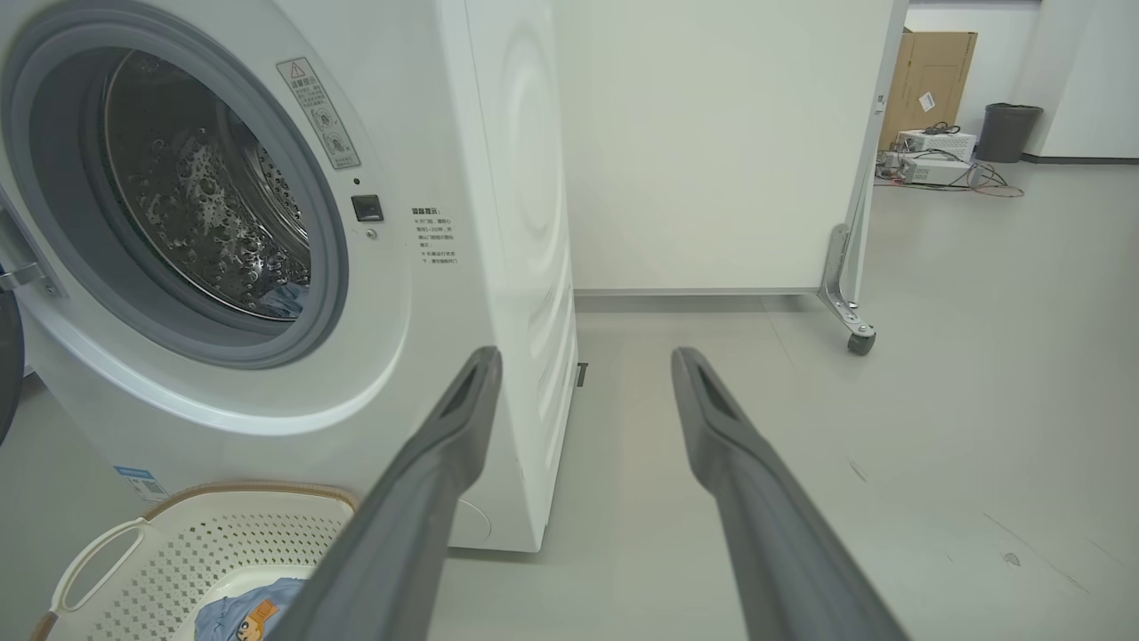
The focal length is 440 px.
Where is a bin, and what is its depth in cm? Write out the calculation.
Position in the image: (1010, 118)
Edges: (1002, 162), (1015, 105)
Size in the image = √((1015 - 1002)² + (162 - 105)²) = 58 px
Actual size ≈ 26.7 cm
Depth = focal length · actual size / size in the image = 440 · 26.7 / 58 = 202.6 cm
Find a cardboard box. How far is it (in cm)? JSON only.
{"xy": [935, 52], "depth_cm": 222.4}
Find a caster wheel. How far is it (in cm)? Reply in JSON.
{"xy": [860, 344], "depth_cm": 89.2}
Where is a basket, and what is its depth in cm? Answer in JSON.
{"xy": [235, 535], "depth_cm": 55.2}
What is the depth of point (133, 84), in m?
0.421
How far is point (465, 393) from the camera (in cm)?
9.2
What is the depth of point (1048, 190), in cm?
177.1
